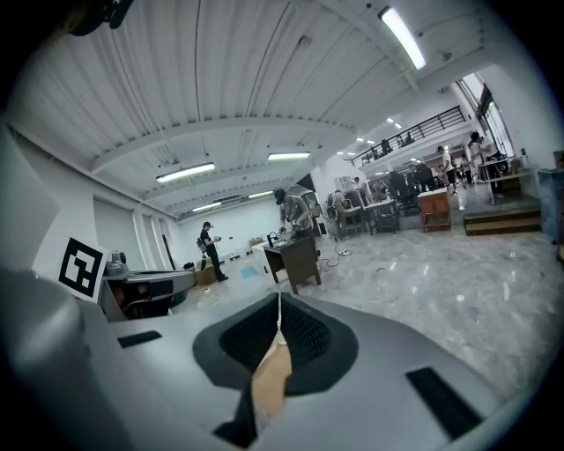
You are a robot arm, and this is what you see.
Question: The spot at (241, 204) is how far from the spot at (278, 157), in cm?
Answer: ~263 centimetres

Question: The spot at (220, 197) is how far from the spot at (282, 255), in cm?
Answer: ~391 centimetres

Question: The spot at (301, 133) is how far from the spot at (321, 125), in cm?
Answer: ~47 centimetres

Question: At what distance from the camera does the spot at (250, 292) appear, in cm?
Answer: ~222 centimetres

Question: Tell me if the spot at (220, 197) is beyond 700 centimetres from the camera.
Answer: no

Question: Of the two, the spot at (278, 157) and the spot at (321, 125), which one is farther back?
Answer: the spot at (278, 157)

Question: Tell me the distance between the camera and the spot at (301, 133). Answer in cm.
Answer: ~258 centimetres

